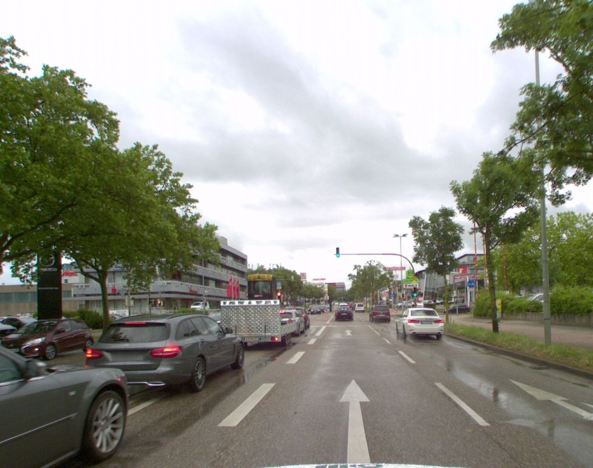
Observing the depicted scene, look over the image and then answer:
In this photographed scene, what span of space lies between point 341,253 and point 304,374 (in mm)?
27748

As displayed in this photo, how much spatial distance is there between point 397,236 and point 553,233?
1792 cm

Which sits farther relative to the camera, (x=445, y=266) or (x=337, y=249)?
(x=337, y=249)

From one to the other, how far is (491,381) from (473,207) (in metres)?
10.1

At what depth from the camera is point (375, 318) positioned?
36475 millimetres

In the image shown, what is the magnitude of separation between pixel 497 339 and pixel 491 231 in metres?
4.93

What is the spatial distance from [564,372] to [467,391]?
3196mm

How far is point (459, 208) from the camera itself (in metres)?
16.1

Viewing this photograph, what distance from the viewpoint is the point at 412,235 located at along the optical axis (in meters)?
25.4

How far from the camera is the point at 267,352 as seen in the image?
1429 centimetres

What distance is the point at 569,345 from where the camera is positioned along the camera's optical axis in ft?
36.8

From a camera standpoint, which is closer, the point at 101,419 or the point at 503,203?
the point at 101,419

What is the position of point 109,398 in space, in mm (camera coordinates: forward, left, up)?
(4476, 1951, -1718)

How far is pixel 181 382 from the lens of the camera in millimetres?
7431

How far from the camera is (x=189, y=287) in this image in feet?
269

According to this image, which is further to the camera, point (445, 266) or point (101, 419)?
point (445, 266)

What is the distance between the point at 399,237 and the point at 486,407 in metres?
49.4

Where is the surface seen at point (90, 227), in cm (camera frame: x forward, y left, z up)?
(2238, 1000, 17)

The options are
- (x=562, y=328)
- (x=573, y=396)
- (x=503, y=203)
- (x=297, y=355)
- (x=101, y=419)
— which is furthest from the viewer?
(x=562, y=328)

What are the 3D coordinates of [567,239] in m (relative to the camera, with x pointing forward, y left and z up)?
(44.07, -29.85, -0.47)

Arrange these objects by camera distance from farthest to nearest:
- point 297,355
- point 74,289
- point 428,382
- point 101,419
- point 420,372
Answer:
point 74,289, point 297,355, point 420,372, point 428,382, point 101,419

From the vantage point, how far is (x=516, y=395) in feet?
20.7

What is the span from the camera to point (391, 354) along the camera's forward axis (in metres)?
12.7
